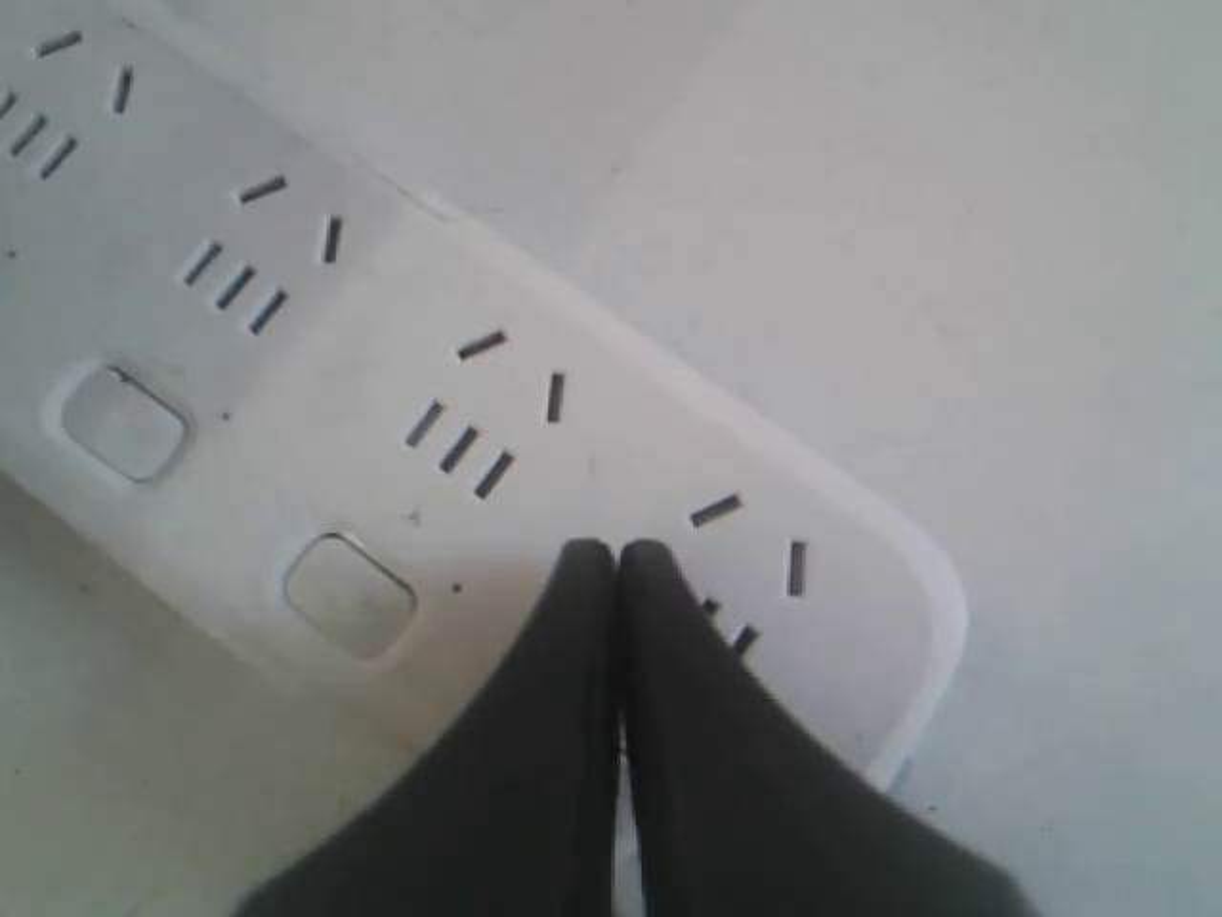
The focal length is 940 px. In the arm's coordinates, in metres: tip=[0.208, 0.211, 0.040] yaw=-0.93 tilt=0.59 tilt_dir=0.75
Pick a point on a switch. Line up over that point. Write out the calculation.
Switch: at (348, 595)
Spot straight below the gripper: (614, 658)
Gap right in the picture: about -0.038 m
Gap up in the picture: about 0.008 m
Picture right, in the arm's axes = (cos(yaw), sin(yaw)) = (cos(-0.93), sin(-0.93)) = (0.598, -0.802)
Picture up, in the arm's axes = (-sin(yaw), cos(yaw)) = (0.802, 0.598)
Move = gap right * picture right + gap up * picture up = -0.038 * (0.598, -0.802) + 0.008 * (0.802, 0.598) = (-0.016, 0.035) m
New position = tip + move = (0.208, 0.211) + (-0.016, 0.035) = (0.192, 0.246) m
Distance to move = sqrt((-0.016)^2 + 0.035^2) = 0.038 m
Lined up already (within 0.02 m)? 0.038 >= 0.02, so no
